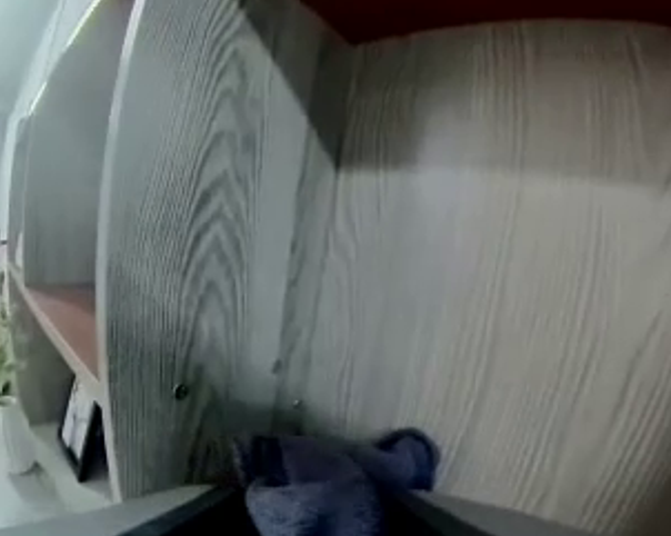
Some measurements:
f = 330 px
**Range to point (34, 350)? Tell me briefly.**
That's 18.1 inches.

**Where along the depth axis is point (52, 354), counting from the camera? Tell me briefly.**
Its depth is about 19.4 inches.

**Can you tell if point (445, 465) is closer to the camera than point (338, 308)?**
yes

**Who is nearer to the camera, point (69, 490) or point (214, 105)? Tell me briefly.**
point (214, 105)

**Between point (34, 350) and point (69, 490), how far is it? Tell me briefly.**
I'd say 10.2 inches.

**Kindly provide the distance between point (445, 465) and point (338, 308). Tell me briefly.**
roughly 4.5 inches

